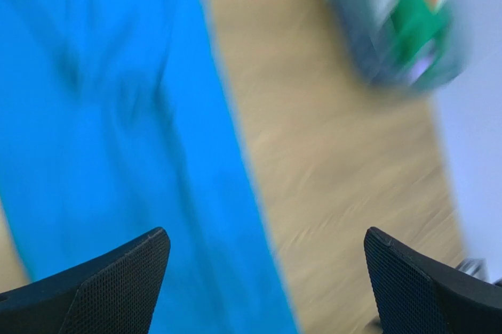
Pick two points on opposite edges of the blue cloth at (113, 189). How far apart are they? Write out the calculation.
Physical span ≈ 22.9 cm
Edges: (8, 221), (240, 151)
Span in pixels = √((240 − 8)² + (221 − 151)²) = 242 px
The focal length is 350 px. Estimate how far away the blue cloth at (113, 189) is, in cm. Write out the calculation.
Distance = focal length × physical span ÷ span in pixels = 350 × 22.9 ÷ 242 = 33.1 cm
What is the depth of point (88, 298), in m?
0.088
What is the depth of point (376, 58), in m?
0.486
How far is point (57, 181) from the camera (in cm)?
29.2
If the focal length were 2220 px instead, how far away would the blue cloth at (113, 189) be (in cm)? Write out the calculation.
Distance = focal length × physical span ÷ span in pixels = 2220 × 22.9 ÷ 242 = 210.1 cm
